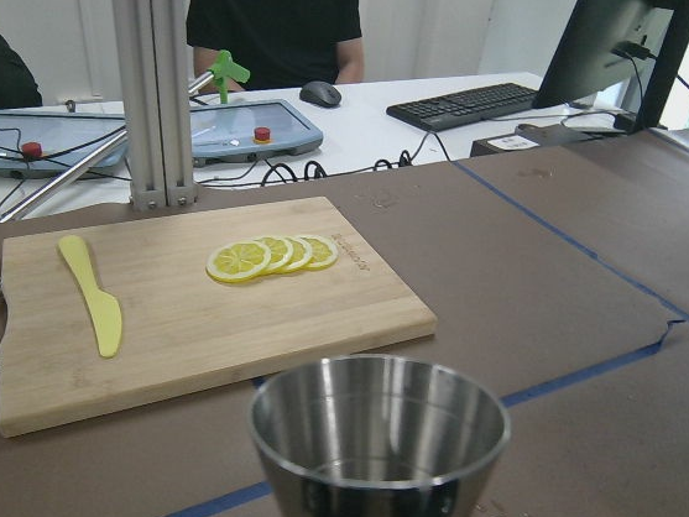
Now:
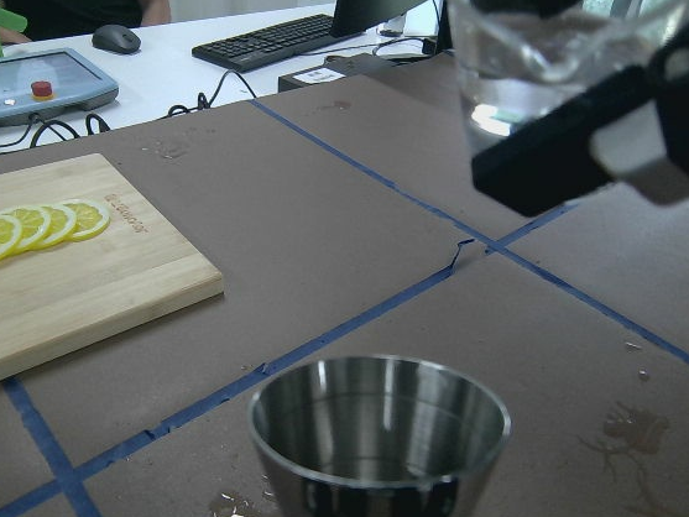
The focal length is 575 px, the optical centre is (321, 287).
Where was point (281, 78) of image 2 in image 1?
[475, 142]
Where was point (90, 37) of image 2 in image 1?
[299, 91]
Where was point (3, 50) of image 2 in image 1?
[227, 97]
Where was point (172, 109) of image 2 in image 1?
[377, 162]
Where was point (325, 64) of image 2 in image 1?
[517, 132]
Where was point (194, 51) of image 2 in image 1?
[389, 109]
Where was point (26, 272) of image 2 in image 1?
[272, 291]
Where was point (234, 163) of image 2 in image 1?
[439, 218]
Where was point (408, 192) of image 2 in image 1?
[611, 264]
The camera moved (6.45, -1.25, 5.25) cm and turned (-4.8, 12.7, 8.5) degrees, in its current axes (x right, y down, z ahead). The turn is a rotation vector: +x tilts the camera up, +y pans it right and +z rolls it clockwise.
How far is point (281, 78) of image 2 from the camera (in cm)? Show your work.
In image 1: (475, 142)
Lens distortion: small
Corrected for the turn = (475, 142) rotated by (4.8, -12.7, -8.5) degrees = (320, 83)
Disparity in x = 320 - 281 = 39 px
Pixels from centre = 320 - 321 = -1 px
Depth = (focal length * move right - pixels from centre * move ahead) / disparity = (575 * 6.45 - (-1) * 5.25) / 39 = (3708.75 - (-5.25)) / 39 = 3714 / 39 = 95.2 cm
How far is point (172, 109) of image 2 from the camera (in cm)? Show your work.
In image 1: (377, 162)
Lens distortion: small
Corrected for the turn = (377, 162) rotated by (4.8, -12.7, -8.5) degrees = (226, 112)
Disparity in x = 226 - 172 = 54 px
Pixels from centre = 226 - 321 = -95 px
Depth = (focal length * move right - pixels from centre * move ahead) / disparity = (575 * 6.45 - (-95) * 5.25) / 54 = (3708.75 - (-498.75)) / 54 = 4207.5 / 54 = 77.9 cm
